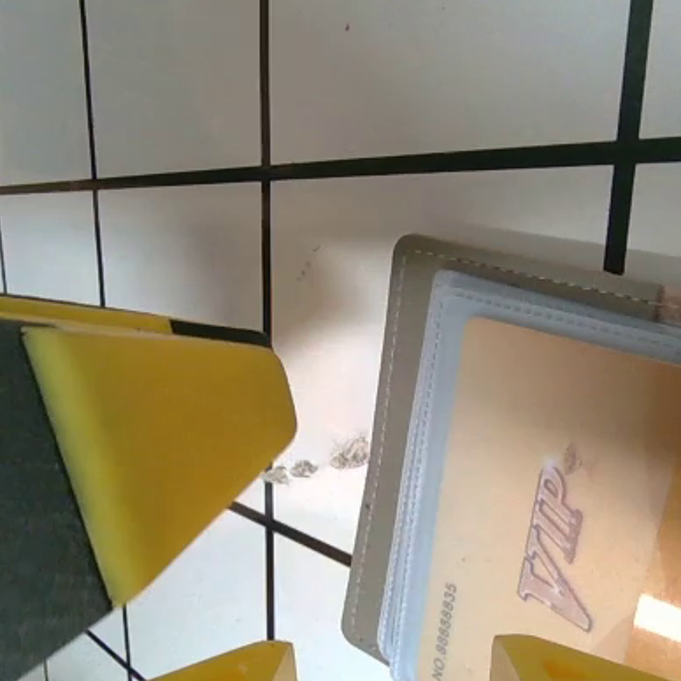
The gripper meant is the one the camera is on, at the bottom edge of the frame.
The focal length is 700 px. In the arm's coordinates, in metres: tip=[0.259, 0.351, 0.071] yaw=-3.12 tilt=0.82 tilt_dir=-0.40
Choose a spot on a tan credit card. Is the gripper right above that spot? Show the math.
Tan credit card: pixel (595, 471)
Going straight down, the gripper lands at: (572, 574)
Gap right in the image ≈ 0.003 m
Gap up in the image ≈ 0.020 m
Image right, in the arm's axes = (cos(yaw), sin(yaw)) = (cos(-3.12), sin(-3.12)) = (-1.000, -0.022)
Image up, in the arm's axes = (-sin(yaw), cos(yaw)) = (0.022, -1.000)
Move = gap right × image right + gap up × image up = 0.003 × (-1.000, -0.022) + 0.020 × (0.022, -1.000) = (-0.003, -0.020) m
New position = tip + move = (0.259, 0.351) + (-0.003, -0.020) = (0.256, 0.331) m
Length of the move = √((-0.003)² + (-0.020)²) = 0.02022 m
Lined up (within 0.02 m)? 0.02022 ≥ 0.02, so no
